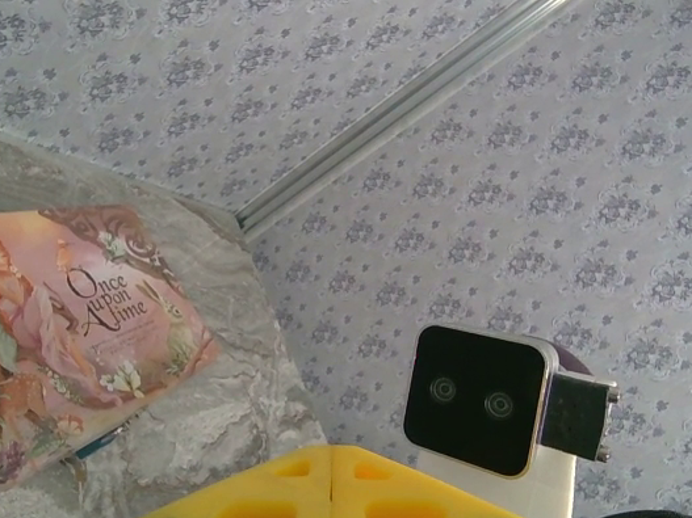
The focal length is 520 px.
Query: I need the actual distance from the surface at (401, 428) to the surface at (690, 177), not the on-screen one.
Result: 50.1 centimeters
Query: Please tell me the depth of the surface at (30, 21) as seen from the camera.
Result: 47.2 centimeters
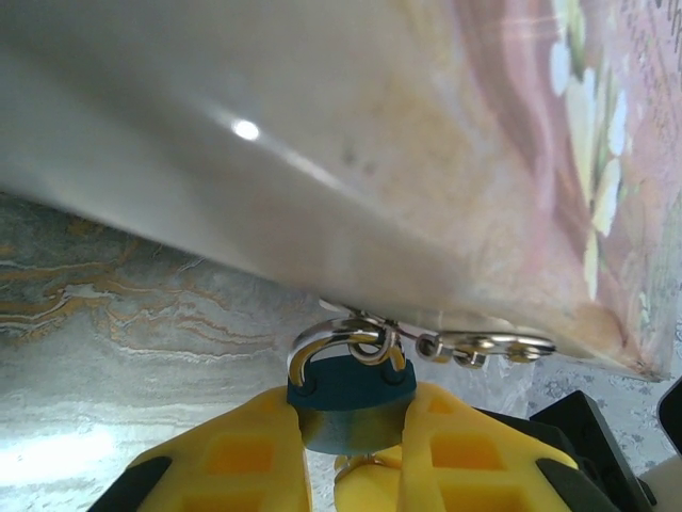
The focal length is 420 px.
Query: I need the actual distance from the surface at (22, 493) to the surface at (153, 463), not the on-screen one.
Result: 6.4 centimeters
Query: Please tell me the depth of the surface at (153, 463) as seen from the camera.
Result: 6.1 centimeters
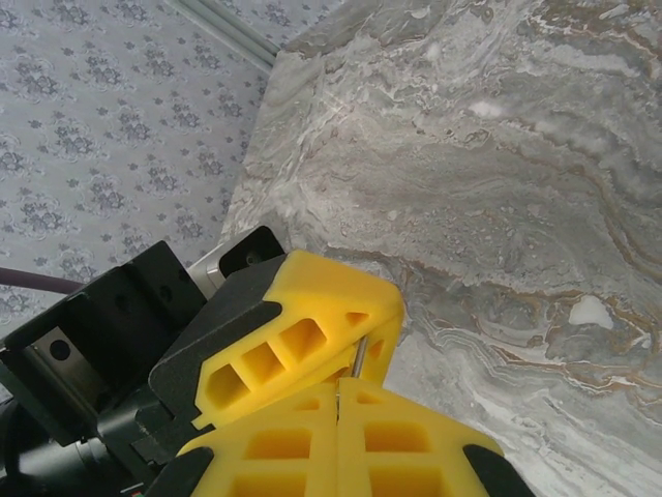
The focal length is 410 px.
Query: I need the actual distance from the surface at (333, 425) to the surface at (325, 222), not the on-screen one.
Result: 37.3 centimeters
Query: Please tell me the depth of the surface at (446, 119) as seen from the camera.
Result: 35.2 centimeters
